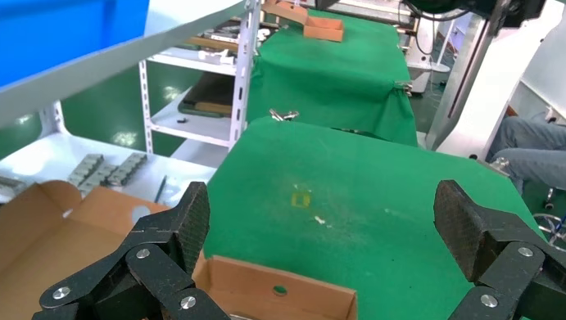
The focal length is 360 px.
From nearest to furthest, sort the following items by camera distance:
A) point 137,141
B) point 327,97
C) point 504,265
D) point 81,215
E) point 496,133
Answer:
point 504,265
point 81,215
point 327,97
point 496,133
point 137,141

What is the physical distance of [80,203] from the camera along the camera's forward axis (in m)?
0.425

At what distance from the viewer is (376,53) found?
1.531 meters

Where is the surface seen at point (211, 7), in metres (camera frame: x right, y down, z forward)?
(-0.097, -0.208, 0.493)

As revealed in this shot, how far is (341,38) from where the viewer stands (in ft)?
5.497

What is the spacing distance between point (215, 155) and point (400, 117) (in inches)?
35.17

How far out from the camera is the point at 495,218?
4.71 inches

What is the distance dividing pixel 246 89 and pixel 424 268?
19.20 inches

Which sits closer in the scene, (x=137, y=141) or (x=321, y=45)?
(x=321, y=45)

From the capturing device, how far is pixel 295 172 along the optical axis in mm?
685

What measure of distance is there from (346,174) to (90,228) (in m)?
0.452

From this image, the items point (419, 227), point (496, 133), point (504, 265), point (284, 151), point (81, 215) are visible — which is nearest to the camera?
point (504, 265)

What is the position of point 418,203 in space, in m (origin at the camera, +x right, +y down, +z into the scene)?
(0.253, 0.081, 0.651)

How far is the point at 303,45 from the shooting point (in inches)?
58.02

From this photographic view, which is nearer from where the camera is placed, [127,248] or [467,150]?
[127,248]

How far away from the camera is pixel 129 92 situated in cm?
251.5

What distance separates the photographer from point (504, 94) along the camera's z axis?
1.629 meters

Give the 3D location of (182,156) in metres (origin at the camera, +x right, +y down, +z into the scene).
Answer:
(-0.488, -0.015, 1.753)

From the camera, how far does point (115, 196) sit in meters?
0.427

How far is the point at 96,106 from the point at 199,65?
1.215 meters

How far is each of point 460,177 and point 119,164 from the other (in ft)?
2.447

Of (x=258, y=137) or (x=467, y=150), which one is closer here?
(x=258, y=137)

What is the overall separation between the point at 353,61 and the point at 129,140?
1.328 meters
